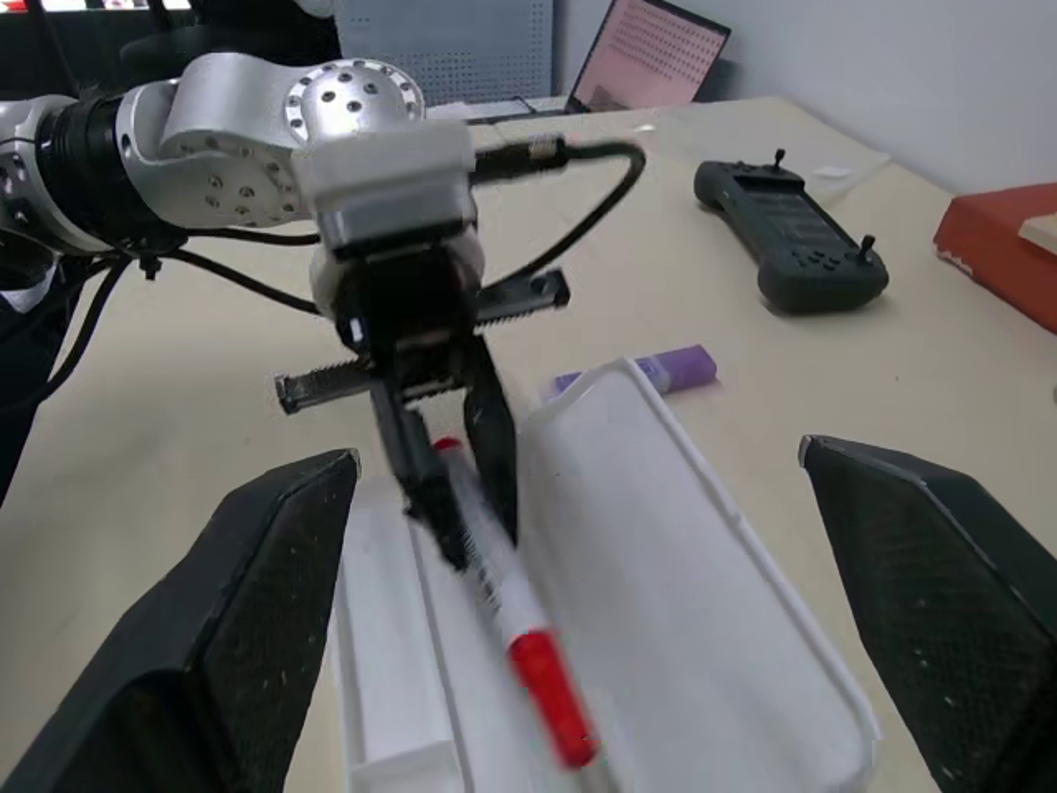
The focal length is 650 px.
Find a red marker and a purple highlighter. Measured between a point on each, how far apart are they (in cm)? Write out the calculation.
Red marker: pixel (504, 593), depth ≈ 21.2 cm
Purple highlighter: pixel (677, 370), depth ≈ 40.3 cm
Offset across the image ≈ 13.0 cm
Depth offset = 40.3 − 21.2 = 19.1 cm
Total distance = √(offset across the image² + depth offset²) = √(13.0² + 19.1²) = 23.1 cm
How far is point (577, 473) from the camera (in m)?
0.308
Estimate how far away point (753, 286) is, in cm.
51.0
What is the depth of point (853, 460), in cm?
8.8
